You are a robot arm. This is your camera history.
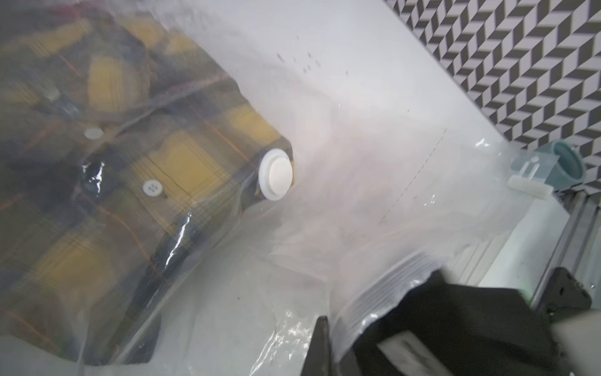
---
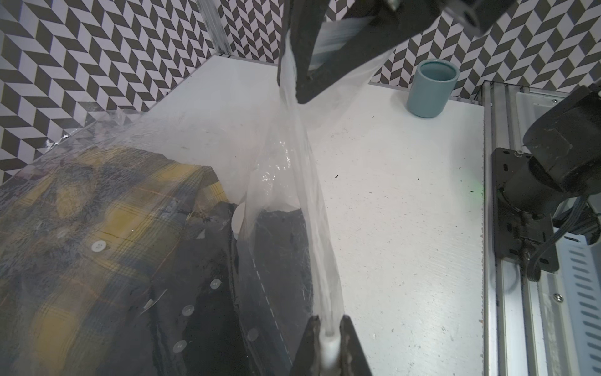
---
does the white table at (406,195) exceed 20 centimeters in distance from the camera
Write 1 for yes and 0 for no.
1

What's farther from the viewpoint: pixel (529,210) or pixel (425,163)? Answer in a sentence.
Of the two, pixel (529,210) and pixel (425,163), the farther is pixel (425,163).

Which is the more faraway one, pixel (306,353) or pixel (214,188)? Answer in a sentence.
As for pixel (306,353) and pixel (214,188), the farther away is pixel (214,188).

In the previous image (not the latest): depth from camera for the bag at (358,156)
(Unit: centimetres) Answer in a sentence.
From the lens, the bag at (358,156) is about 32.5 centimeters away.

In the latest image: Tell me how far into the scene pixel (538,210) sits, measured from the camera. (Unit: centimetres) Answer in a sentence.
The distance from the camera to pixel (538,210) is 27.2 centimeters.

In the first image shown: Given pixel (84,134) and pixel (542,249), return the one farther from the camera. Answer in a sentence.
Of pixel (84,134) and pixel (542,249), the one sitting further away is pixel (542,249).

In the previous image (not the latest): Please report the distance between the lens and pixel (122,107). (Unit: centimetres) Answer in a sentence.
From the lens, pixel (122,107) is about 16.7 centimeters away.

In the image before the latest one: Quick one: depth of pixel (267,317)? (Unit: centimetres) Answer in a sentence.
Pixel (267,317) has a depth from the camera of 23.0 centimeters.

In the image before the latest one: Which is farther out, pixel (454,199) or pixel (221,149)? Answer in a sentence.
Depth comparison of pixel (454,199) and pixel (221,149): the farther is pixel (454,199).

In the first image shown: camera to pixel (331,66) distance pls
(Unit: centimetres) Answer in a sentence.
The camera is separated from pixel (331,66) by 37.2 centimeters.

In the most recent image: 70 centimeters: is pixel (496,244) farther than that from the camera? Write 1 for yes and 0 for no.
0

